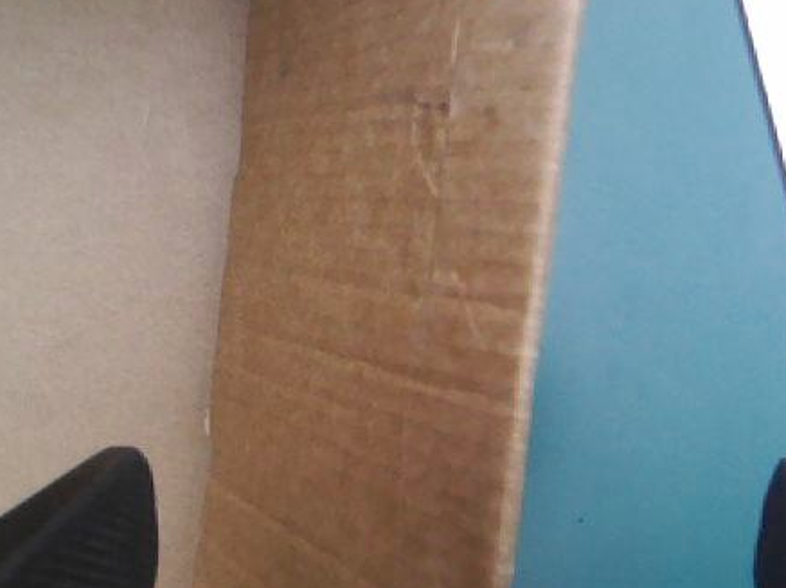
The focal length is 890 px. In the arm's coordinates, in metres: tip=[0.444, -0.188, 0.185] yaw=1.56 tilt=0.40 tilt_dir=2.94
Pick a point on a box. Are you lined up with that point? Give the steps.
Box: pixel (65, 71)
Going straight down, the gripper lands at: (418, 416)
Offset right in the picture: about -0.089 m
Offset up in the picture: about 0.084 m
Picture right, in the arm's axes = (cos(yaw), sin(yaw)) = (cos(1.56), sin(1.56)) = (0.011, 1.000)
Picture up, in the arm's axes = (-sin(yaw), cos(yaw)) = (-1.000, 0.011)
Move = offset right * picture right + offset up * picture up = -0.089 * (0.011, 1.000) + 0.084 * (-1.000, 0.011) = (-0.085, -0.088) m
Goal = tip + move = (0.444, -0.188) + (-0.085, -0.088) = (0.359, -0.276) m
Distance to move = sqrt((-0.085)^2 + (-0.088)^2) = 0.122 m
Lined up (within 0.02 m)? 0.122 >= 0.02, so no
